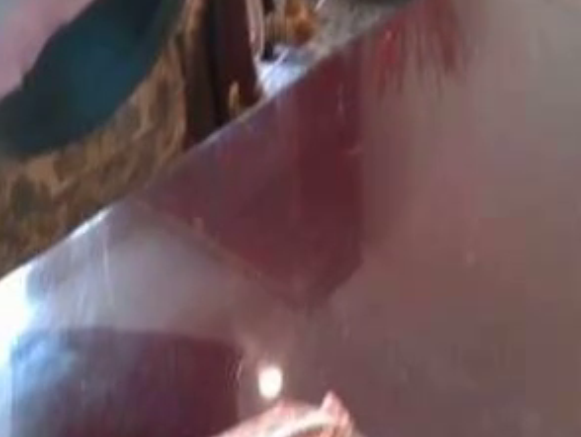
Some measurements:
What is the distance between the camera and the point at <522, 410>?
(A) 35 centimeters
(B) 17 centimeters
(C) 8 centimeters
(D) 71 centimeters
(A) 35 centimeters

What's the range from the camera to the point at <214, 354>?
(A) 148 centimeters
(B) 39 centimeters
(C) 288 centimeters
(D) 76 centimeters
(B) 39 centimeters

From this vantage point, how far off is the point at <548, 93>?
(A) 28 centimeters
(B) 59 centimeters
(B) 59 centimeters

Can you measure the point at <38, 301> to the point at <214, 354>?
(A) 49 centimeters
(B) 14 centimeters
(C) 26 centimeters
(B) 14 centimeters

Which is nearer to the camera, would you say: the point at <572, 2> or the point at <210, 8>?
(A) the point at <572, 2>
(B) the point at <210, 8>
(A) the point at <572, 2>

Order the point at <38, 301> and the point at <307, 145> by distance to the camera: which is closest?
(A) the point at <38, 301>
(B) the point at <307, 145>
(A) the point at <38, 301>

